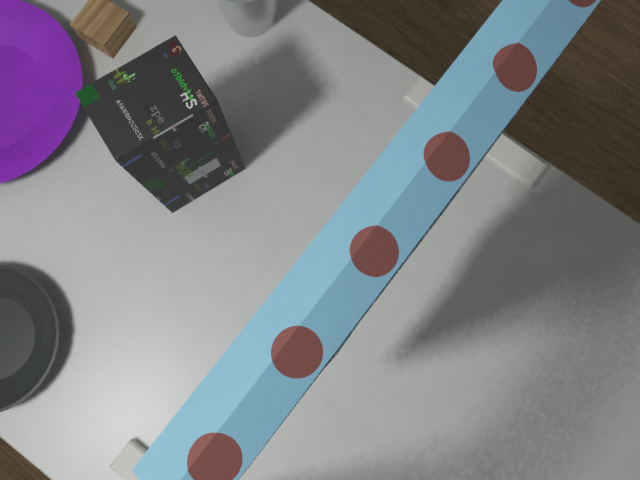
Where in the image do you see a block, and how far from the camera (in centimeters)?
(104,26), 59.6 centimeters

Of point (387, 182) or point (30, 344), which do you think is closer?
point (387, 182)

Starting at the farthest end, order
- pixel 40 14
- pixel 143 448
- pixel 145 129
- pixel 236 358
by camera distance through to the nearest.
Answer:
pixel 40 14 > pixel 143 448 > pixel 145 129 > pixel 236 358

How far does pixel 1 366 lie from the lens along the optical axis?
0.557 m

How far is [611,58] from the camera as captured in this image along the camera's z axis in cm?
139.4

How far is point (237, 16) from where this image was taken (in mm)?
573

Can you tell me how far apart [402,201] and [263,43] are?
0.517 m

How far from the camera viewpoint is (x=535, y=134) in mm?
1359

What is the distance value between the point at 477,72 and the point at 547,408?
1.566 feet

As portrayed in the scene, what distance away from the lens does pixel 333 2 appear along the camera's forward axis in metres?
1.420

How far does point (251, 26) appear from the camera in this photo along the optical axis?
1.958ft

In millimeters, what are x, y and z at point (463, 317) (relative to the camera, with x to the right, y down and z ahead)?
(141, 76, 570)

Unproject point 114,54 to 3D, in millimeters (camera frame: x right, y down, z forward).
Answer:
(-219, -198, 617)

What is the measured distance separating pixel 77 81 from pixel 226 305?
10.85 inches

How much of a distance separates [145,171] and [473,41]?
35.4 centimetres

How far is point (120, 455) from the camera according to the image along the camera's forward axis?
535mm

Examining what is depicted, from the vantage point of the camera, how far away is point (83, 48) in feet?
2.040

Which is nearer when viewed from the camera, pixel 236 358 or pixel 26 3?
pixel 236 358
